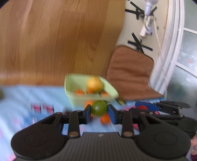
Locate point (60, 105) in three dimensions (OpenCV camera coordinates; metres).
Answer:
(-0.124, 0.062, 0.259)

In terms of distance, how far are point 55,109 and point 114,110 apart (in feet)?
0.629

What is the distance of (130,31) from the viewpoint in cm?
40.4

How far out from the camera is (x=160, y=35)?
489 millimetres

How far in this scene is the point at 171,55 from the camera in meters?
0.491

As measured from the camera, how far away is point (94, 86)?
35.2 cm

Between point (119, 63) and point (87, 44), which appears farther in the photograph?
point (119, 63)

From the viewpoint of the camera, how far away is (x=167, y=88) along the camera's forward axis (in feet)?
1.767

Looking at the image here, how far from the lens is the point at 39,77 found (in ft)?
1.114

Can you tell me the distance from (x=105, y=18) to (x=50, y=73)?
0.336m

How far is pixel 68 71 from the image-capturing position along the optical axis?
39.6cm

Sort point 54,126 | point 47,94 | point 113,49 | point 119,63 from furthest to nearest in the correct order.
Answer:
point 119,63, point 113,49, point 47,94, point 54,126

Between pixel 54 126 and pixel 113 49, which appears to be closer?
pixel 54 126

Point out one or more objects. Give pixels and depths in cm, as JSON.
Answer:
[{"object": "light blue cloth", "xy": [24, 96], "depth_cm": 23.4}, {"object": "basket", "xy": [78, 99], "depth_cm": 24.7}]

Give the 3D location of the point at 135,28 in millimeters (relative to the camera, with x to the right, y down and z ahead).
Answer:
(185, -303, 400)

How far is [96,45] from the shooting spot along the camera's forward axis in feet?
1.224

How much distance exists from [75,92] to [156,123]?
0.868 ft

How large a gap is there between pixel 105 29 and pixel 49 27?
228 mm
